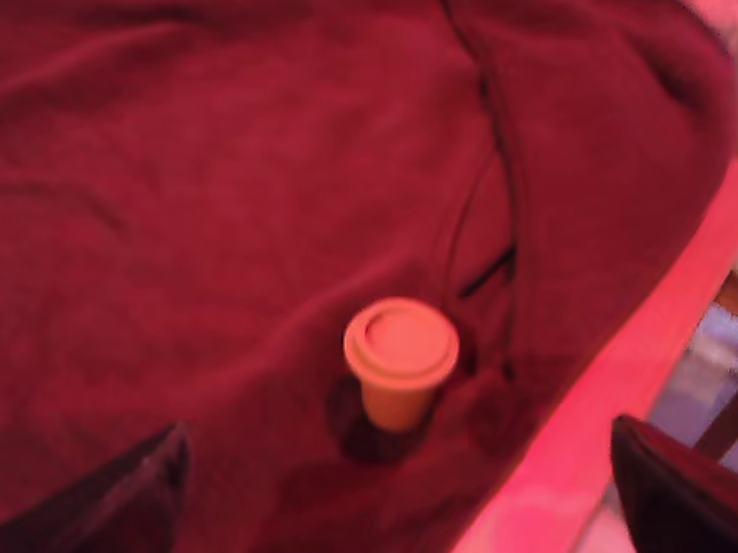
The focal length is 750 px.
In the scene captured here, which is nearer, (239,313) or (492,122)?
(239,313)

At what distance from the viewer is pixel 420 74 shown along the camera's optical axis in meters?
0.336

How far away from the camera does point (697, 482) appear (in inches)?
3.96

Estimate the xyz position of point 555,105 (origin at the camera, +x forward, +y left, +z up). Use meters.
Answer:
(0.309, -0.077, 0.070)

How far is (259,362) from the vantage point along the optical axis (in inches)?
8.76

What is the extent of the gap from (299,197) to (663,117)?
15.6 centimetres

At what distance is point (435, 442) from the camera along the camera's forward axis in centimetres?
21.3

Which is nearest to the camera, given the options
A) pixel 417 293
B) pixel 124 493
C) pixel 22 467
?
pixel 124 493

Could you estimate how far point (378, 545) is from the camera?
0.632ft

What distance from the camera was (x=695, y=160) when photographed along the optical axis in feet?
0.968

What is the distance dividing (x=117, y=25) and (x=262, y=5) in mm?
66

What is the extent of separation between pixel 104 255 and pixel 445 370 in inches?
4.92

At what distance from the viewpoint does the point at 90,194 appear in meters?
0.269

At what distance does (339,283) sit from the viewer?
0.248 meters

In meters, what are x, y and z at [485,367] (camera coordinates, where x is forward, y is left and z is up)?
(0.228, -0.035, -0.028)

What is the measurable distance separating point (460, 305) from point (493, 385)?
33 mm

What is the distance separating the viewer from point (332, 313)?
9.31 inches

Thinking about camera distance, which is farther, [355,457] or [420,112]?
[420,112]

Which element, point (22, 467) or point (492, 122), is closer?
point (22, 467)

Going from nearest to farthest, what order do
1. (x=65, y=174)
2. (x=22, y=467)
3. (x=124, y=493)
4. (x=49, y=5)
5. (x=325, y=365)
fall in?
(x=124, y=493) → (x=22, y=467) → (x=325, y=365) → (x=65, y=174) → (x=49, y=5)

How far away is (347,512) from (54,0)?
10.81 inches

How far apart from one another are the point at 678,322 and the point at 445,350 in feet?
0.345

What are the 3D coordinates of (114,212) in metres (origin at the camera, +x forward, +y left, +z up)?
(0.265, 0.090, 0.023)
